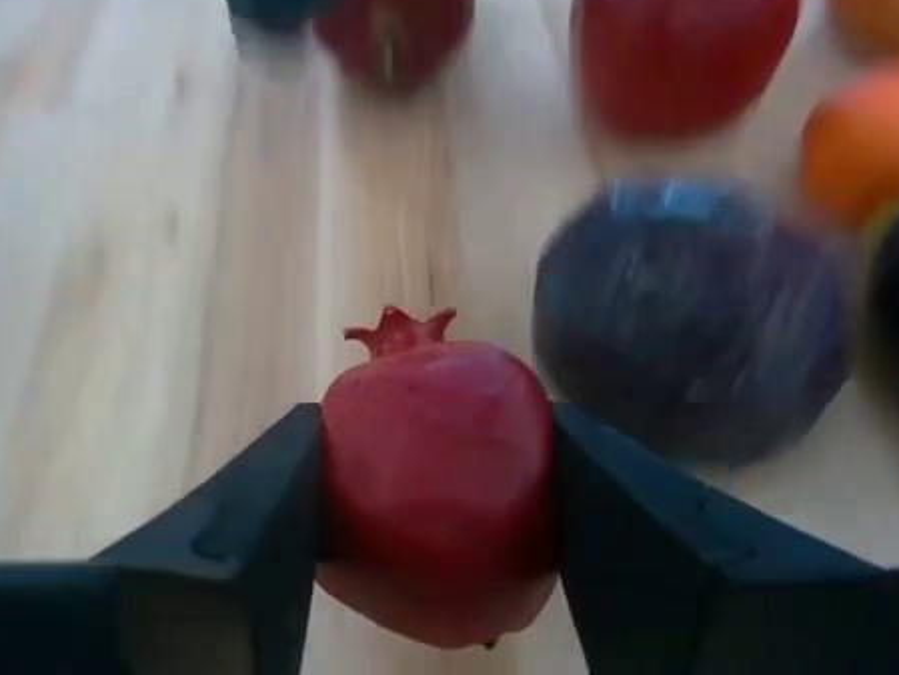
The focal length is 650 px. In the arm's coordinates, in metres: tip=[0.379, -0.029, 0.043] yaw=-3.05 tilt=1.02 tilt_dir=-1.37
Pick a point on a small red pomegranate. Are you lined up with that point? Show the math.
Small red pomegranate: at (437, 479)
Spot straight below the gripper: (440, 434)
Error right in the picture ≈ 0.001 m
Error up in the picture ≈ -0.015 m
Picture right, in the arm's axes = (cos(yaw), sin(yaw)) = (cos(-3.05), sin(-3.05)) = (-0.996, -0.091)
Picture up, in the arm's axes = (-sin(yaw), cos(yaw)) = (0.091, -0.996)
Move = error right · picture right + error up · picture up = 0.001 · (-0.996, -0.091) + (-0.015) · (0.091, -0.996) = (-0.002, 0.015) m
Goal = tip + move = (0.379, -0.029) + (-0.002, 0.015) = (0.377, -0.014) m
Distance to move = √((-0.002)² + 0.015²) = 0.015 m
Lined up (within 0.02 m)? 0.015 < 0.02, so yes
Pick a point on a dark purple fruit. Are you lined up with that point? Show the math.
Dark purple fruit: at (695, 315)
Spot straight below the gripper: (440, 434)
Error right in the picture ≈ 0.048 m
Error up in the picture ≈ 0.022 m
Picture right, in the arm's axes = (cos(yaw), sin(yaw)) = (cos(-3.05), sin(-3.05)) = (-0.996, -0.091)
Picture up, in the arm's axes = (-sin(yaw), cos(yaw)) = (0.091, -0.996)
Move = error right · picture right + error up · picture up = 0.048 · (-0.996, -0.091) + 0.022 · (0.091, -0.996) = (-0.046, -0.026) m
Goal = tip + move = (0.379, -0.029) + (-0.046, -0.026) = (0.333, -0.055) m
Distance to move = √((-0.046)² + (-0.026)²) = 0.053 m
Lined up (within 0.02 m)? 0.053 ≥ 0.02, so no
